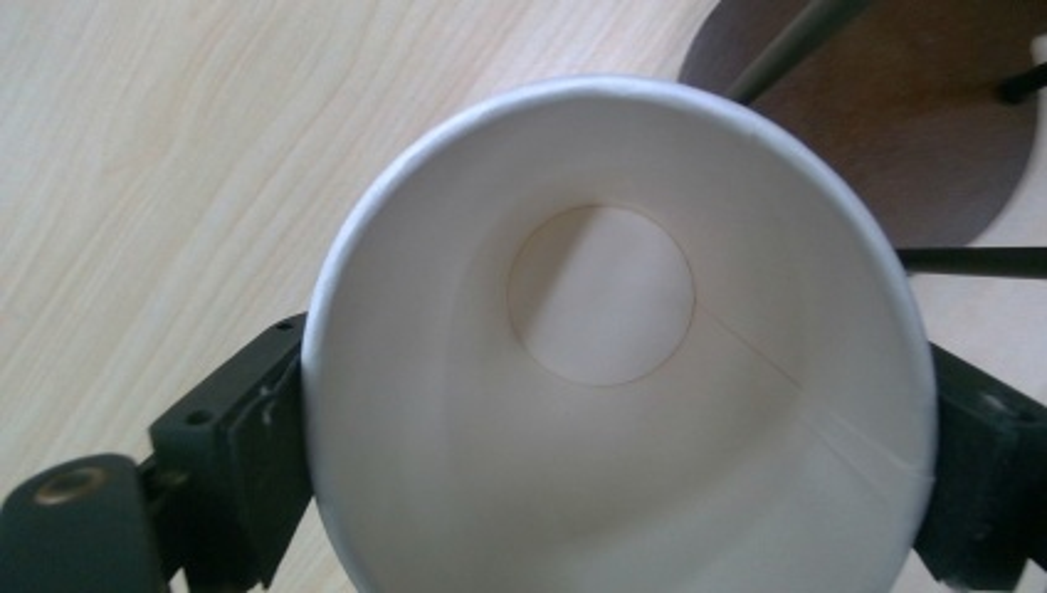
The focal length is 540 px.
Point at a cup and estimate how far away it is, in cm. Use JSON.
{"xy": [606, 297], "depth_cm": 16.3}
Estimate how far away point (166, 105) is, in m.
0.197
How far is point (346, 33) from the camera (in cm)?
18.8
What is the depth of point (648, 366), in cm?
16.0
